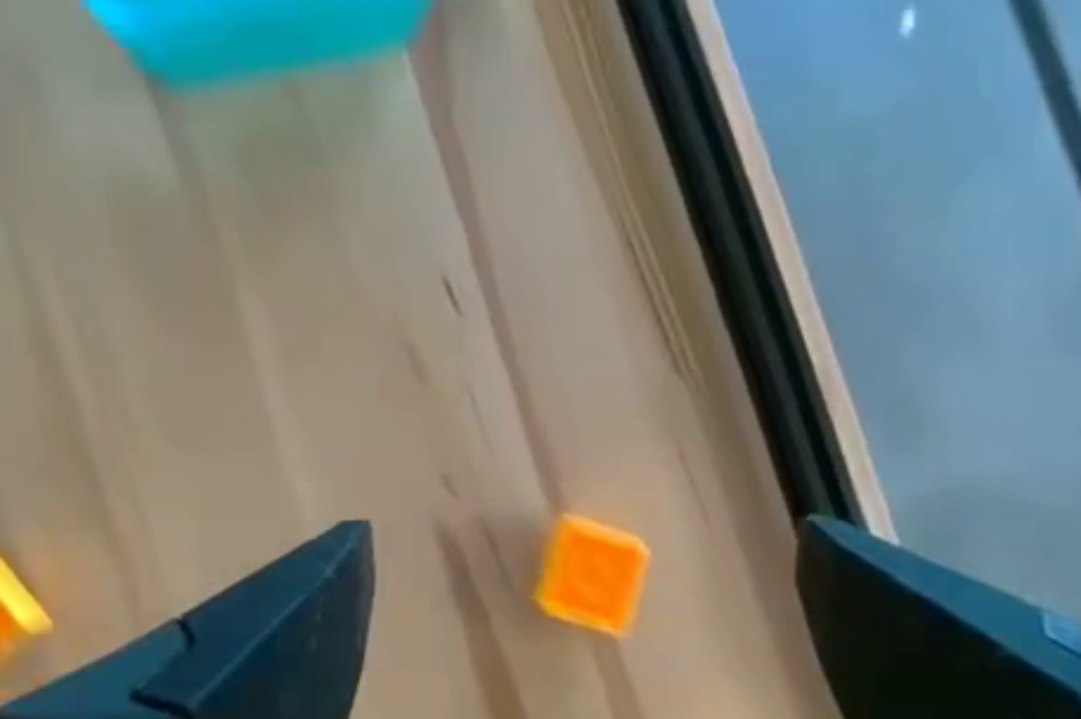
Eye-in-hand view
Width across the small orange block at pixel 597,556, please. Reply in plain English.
The estimated width of the small orange block at pixel 597,556 is 3.6 cm.

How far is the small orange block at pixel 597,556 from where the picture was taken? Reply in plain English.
The small orange block at pixel 597,556 lies at roughly 27.3 cm from the camera.

